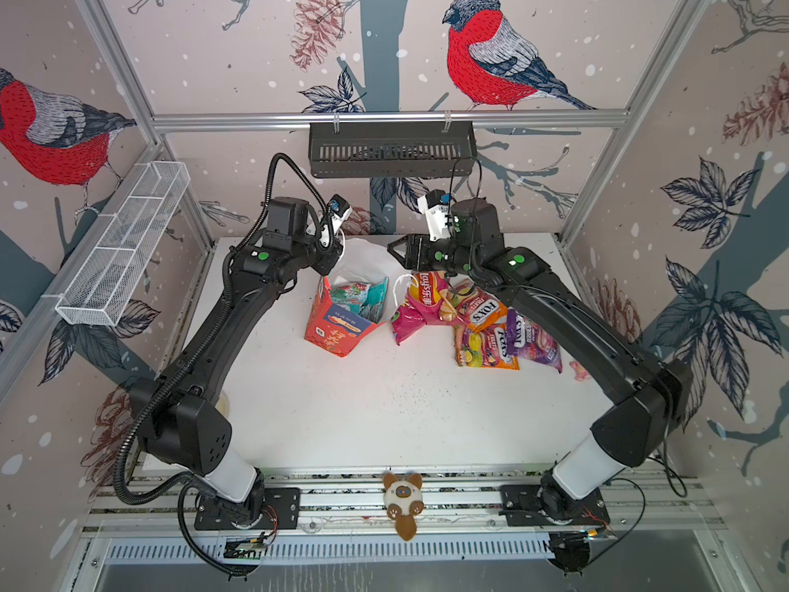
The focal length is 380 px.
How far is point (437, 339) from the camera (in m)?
0.987
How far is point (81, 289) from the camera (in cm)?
69.2
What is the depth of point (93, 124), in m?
0.788
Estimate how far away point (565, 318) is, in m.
0.495
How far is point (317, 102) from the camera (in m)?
0.943
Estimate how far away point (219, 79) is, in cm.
89.8
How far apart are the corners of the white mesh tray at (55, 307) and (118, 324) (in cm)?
9.7
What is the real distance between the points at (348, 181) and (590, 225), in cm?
77.0
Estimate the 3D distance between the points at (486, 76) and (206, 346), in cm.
85.5
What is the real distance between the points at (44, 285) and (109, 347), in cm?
21.7
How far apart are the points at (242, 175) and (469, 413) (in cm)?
88.4
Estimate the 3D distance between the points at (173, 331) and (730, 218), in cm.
130.4
